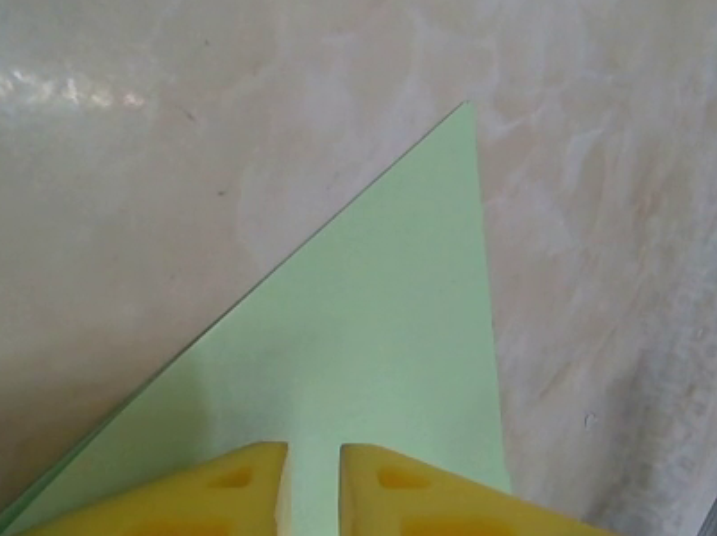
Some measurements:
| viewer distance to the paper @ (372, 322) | 11.1cm |
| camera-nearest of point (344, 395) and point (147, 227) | point (147, 227) |
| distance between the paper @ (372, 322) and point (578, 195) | 8.2cm |
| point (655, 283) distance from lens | 25.4cm |
